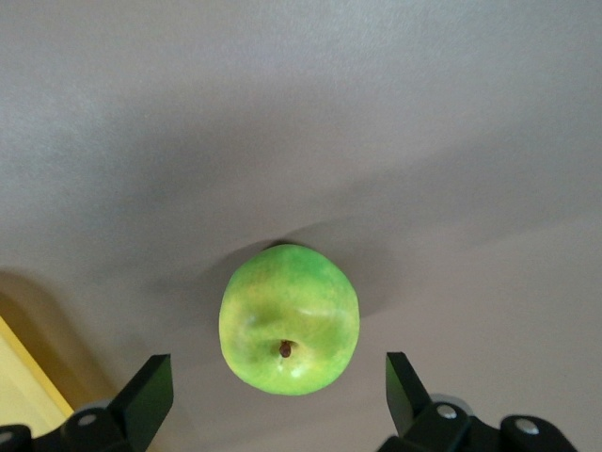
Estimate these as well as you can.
the round green apple approach depth from the gripper tips = 1.7 centimeters
planar TCP move to the round green apple = 0.4 centimeters to the right, 1.6 centimeters up
